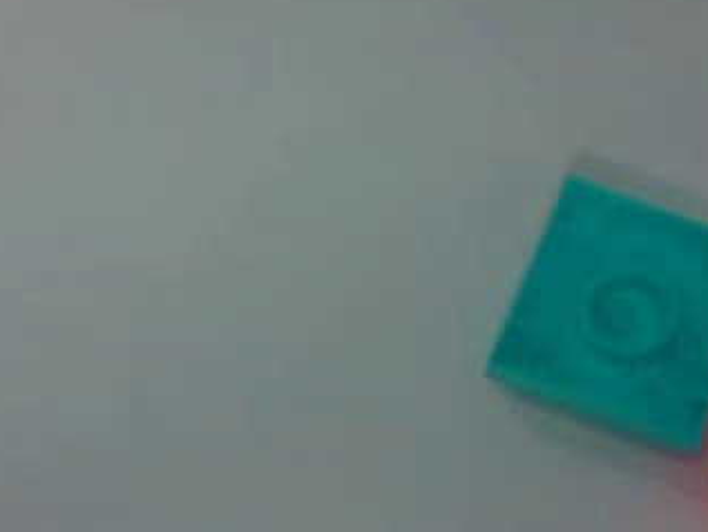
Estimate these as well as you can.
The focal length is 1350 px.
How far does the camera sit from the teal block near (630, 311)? About 19.9 cm
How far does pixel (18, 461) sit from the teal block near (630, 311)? About 9.5 cm
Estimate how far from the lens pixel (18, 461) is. About 20.6 cm
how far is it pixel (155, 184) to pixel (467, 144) About 5.0 cm
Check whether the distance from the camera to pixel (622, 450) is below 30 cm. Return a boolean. True
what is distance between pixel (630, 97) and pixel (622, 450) About 5.6 cm
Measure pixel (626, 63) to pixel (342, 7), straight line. About 4.6 cm
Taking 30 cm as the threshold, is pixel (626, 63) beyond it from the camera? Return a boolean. False
